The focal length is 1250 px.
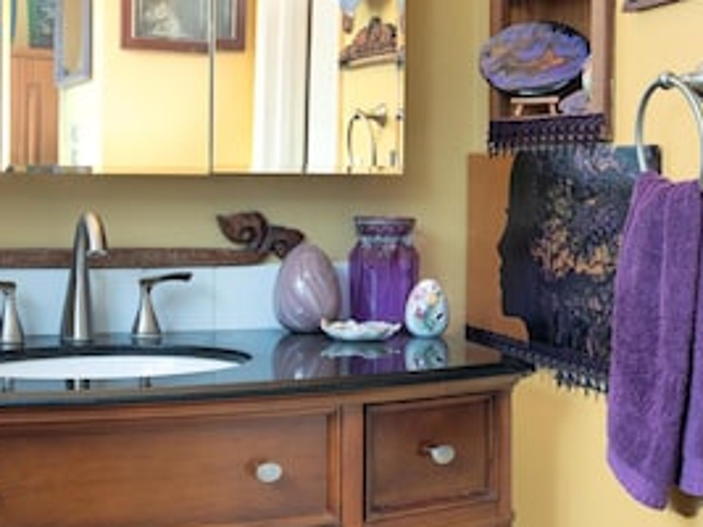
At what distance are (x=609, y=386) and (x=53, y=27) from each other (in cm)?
109

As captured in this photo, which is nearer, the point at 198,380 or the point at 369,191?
the point at 198,380

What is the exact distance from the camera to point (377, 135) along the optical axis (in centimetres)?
230

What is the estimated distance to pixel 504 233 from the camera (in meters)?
2.29

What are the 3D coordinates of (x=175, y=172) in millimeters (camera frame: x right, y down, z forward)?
(-312, -161, 2198)

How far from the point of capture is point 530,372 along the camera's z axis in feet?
6.74

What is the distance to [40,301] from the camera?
222cm

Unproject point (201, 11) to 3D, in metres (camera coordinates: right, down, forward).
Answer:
(-0.27, -0.45, 2.19)

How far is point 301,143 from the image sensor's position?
226cm

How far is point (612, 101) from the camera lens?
1.92 m

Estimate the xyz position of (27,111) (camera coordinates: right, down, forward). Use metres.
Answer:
(-0.55, -0.26, 2.10)

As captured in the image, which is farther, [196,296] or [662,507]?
[196,296]

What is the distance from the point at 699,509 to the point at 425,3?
114 centimetres

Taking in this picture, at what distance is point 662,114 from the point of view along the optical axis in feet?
5.88

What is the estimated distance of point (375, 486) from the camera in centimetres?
188

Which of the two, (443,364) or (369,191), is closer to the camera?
(443,364)

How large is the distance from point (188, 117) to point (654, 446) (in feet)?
3.29

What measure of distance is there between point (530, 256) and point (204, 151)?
0.60 m

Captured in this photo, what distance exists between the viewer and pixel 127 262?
2261mm

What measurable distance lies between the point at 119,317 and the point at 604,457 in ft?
2.92

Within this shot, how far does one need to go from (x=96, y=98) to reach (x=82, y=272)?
0.99ft
